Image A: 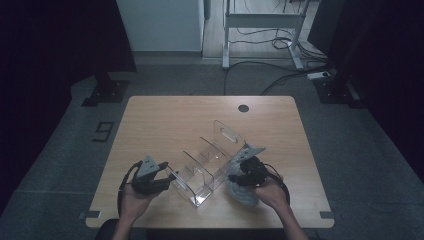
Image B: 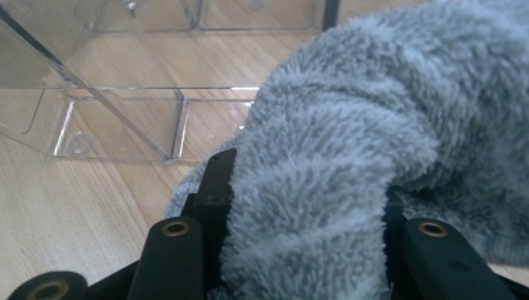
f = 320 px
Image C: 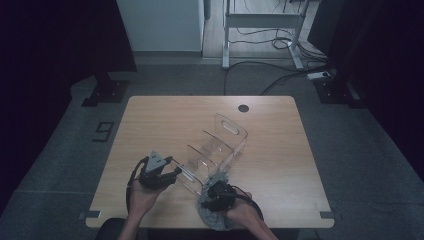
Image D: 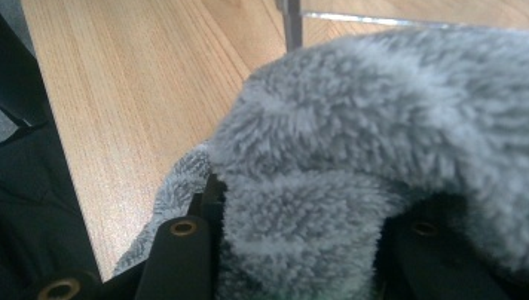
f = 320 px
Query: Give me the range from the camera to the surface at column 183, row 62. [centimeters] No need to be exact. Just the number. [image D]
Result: 15
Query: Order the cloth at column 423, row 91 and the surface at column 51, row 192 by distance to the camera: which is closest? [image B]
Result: cloth at column 423, row 91
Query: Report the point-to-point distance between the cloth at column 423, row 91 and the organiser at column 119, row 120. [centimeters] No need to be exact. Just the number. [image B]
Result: 18
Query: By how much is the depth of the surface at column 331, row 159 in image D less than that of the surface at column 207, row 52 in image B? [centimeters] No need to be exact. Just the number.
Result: 14
